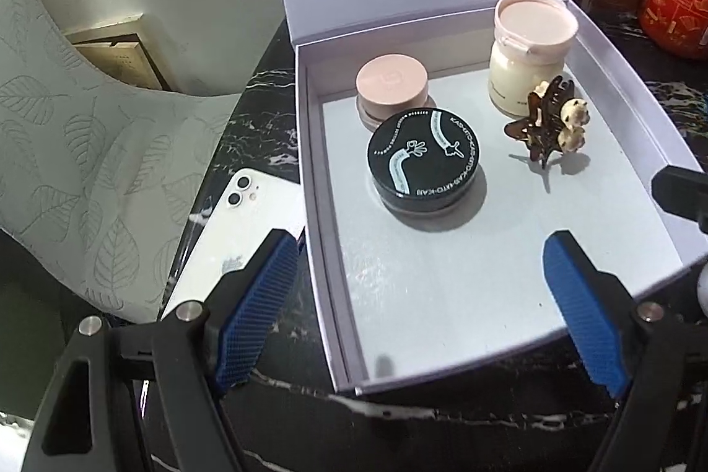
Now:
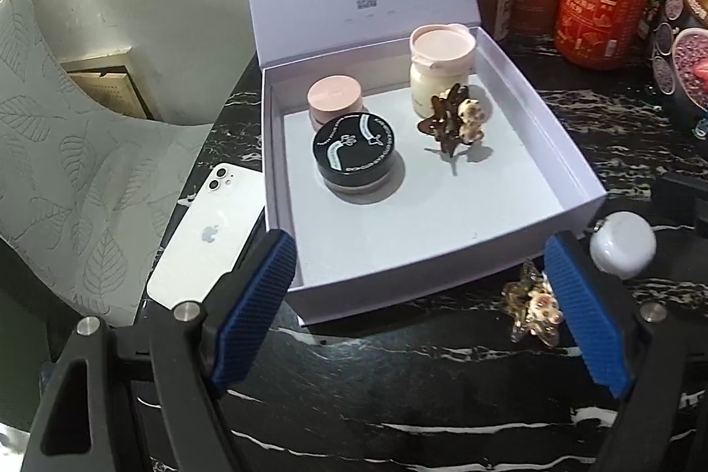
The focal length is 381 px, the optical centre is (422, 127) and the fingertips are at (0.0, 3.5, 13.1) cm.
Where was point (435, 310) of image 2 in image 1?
[526, 371]
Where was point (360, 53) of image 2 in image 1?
[425, 27]
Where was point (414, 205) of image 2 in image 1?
[499, 233]
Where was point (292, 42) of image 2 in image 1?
[333, 10]
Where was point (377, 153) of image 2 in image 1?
[457, 169]
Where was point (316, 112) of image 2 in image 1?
[367, 103]
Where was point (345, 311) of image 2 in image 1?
[415, 376]
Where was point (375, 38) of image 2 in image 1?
[445, 7]
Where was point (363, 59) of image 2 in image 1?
[430, 34]
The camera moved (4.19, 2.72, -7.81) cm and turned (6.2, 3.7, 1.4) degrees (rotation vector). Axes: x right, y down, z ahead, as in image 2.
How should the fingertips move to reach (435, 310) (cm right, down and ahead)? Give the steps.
Same point in image 1: (526, 371)
Lens distortion: too large to triangulate
Estimated depth ~ 24.2 cm
Right of the camera ~ 0.9 cm
Down from the camera ~ 12.7 cm
From the fingertips = (right, down, depth) - fingertips = (0.9, 12.7, 24.2) - (0.0, 3.5, 13.1) = (0.9, 9.2, 11.1) cm
Between the fingers? no
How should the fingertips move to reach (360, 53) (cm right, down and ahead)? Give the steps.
Same point in image 1: (425, 27)
Lens distortion: small
With the camera's turn undone = (425, 27) rotated by (-6.2, -3.7, -1.4) degrees = (399, 70)
Shift in x = 399 - 360 = 39 px
Pixels from centre = 399 - 422 = -23 px
Depth = (focal length * move right - pixels from centre * move ahead) / shift = (381 * 4.19 - (-23) * (-7.81)) / 39 = (1596.39 - 179.63) / 39 = 1416.76 / 39 = 36.3 cm
Right of the camera ~ -6.1 cm
Down from the camera ~ -7.2 cm
From the fingertips = (right, down, depth) - fingertips = (-6.1, -7.2, 36.3) - (0.0, 3.5, 13.1) = (-6.1, -10.7, 23.2) cm
Between the fingers? no
